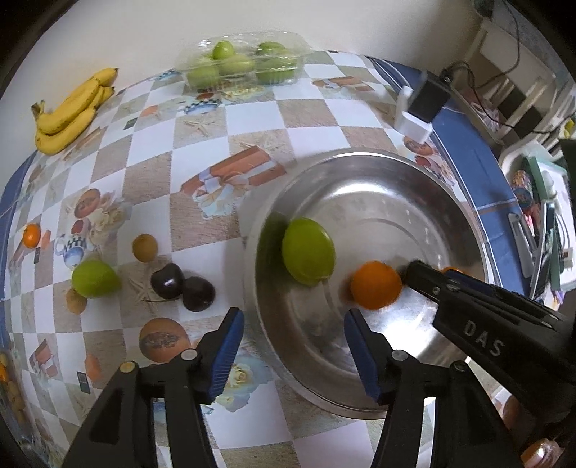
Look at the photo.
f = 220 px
does the green fruit @ <307, 251> exceed 0.08 metres in distance from the camera
True or false? true
Distance between the small brown fruit @ <144, 246> and the steel bowl @ <464, 216> please
Give it in metres. about 0.310 metres
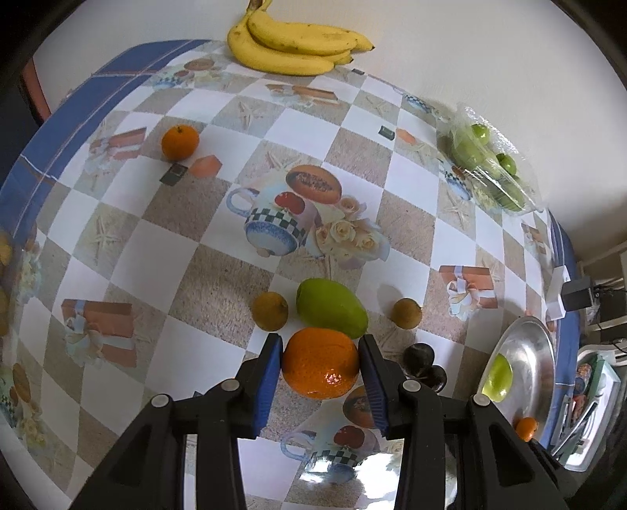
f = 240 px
does the small orange @ <179, 141> exceed 0.29 metres in distance from the camera
True or false? false
Distance between pixel <357, 152> and the small orange @ <179, 141> please
Give it in metres. about 0.181 metres
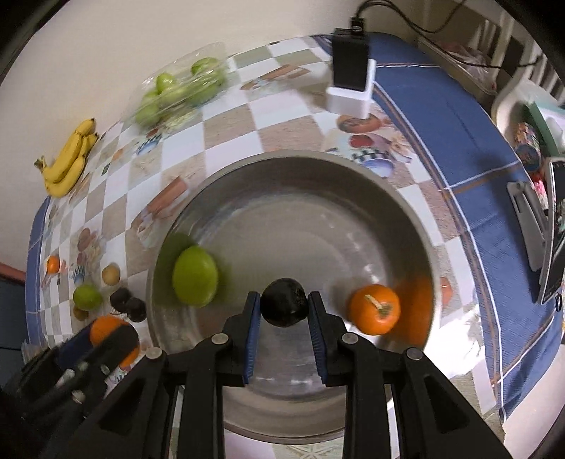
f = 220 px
does the white holder @ <348, 103> exceed 0.11 metres in distance from the camera
True or false? true
Distance between the bowl @ <376, 235> and the dark round fruit @ <284, 307> please
Give it in metres. about 0.103 metres
